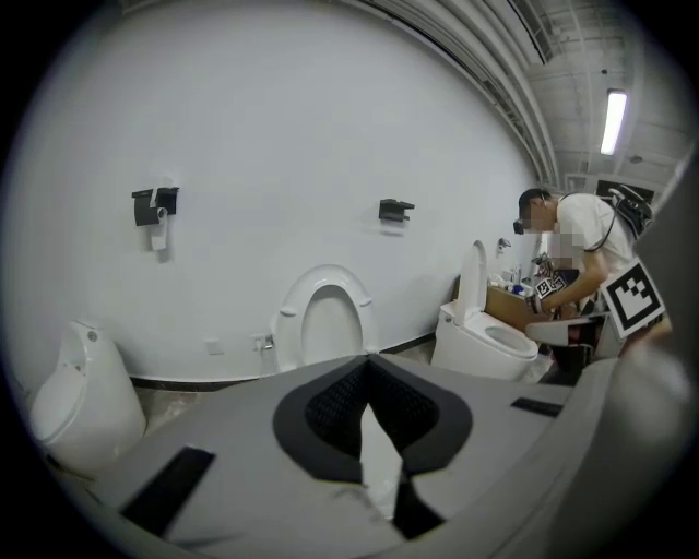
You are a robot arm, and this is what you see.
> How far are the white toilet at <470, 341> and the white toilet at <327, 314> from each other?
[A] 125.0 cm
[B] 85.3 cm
[B] 85.3 cm
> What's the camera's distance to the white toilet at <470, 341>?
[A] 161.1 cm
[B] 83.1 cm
[B] 83.1 cm
